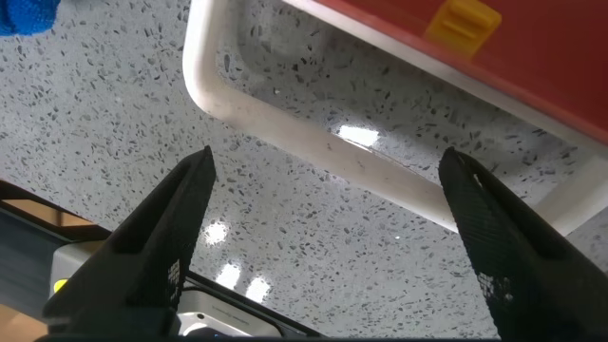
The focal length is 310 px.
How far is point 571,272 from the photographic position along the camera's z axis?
0.232 ft

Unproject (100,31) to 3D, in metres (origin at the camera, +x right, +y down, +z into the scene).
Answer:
(-0.097, -0.069, 0.147)

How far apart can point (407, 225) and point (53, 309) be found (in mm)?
150

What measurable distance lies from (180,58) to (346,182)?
0.102 metres

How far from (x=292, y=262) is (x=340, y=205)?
5.8cm

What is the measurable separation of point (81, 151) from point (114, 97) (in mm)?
52

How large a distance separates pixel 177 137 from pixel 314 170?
0.078 m

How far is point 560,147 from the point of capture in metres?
0.131

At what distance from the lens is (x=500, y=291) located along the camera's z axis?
0.277ft

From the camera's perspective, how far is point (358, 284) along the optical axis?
0.199 m

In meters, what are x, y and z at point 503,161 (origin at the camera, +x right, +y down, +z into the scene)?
(0.091, -0.006, 0.139)

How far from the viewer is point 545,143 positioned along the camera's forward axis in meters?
0.131

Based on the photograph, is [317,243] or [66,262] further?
[66,262]

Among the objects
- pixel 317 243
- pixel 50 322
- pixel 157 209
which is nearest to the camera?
pixel 50 322

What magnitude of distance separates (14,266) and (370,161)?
1.256 ft

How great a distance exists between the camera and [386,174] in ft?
0.457

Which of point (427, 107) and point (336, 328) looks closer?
point (427, 107)

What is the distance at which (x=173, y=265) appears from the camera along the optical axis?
3.67 inches

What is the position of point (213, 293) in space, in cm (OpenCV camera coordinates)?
(-9.1, 12.2, 31.7)

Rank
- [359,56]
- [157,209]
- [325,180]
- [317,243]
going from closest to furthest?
1. [157,209]
2. [359,56]
3. [325,180]
4. [317,243]

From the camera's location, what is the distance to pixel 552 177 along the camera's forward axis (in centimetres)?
13.8

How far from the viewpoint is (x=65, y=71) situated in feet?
0.534

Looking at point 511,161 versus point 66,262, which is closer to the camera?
point 511,161
